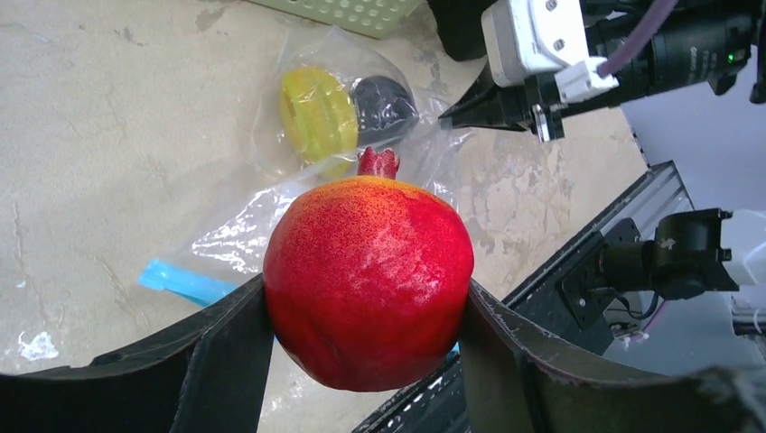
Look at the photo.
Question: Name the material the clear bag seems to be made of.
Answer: Transparent plastic

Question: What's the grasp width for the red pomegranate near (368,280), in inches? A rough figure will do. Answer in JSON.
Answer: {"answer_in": 3}

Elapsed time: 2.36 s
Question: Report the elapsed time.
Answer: The elapsed time is 2.36 s.

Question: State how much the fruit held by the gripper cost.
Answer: Can't tell from the photo

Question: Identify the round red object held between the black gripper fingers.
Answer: It is a pomegranate, possibly an artificial one.

